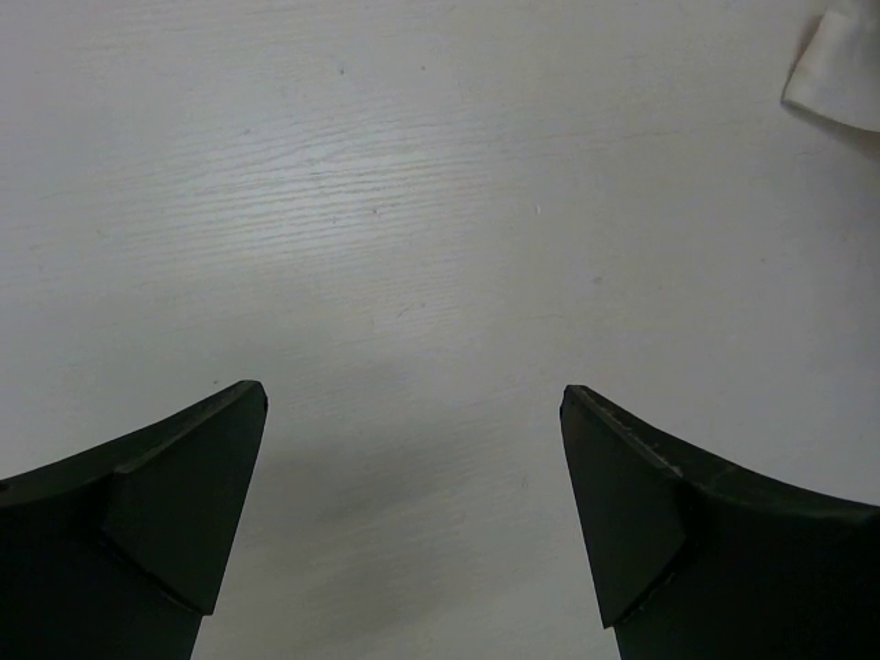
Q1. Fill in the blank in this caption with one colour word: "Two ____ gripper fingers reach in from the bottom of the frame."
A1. Black

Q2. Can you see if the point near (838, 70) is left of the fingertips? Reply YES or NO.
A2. NO

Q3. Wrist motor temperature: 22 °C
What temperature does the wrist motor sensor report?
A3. 22 °C

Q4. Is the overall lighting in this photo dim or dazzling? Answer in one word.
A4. Dim

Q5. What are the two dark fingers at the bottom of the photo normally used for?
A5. They are used to grasp and hold objects.

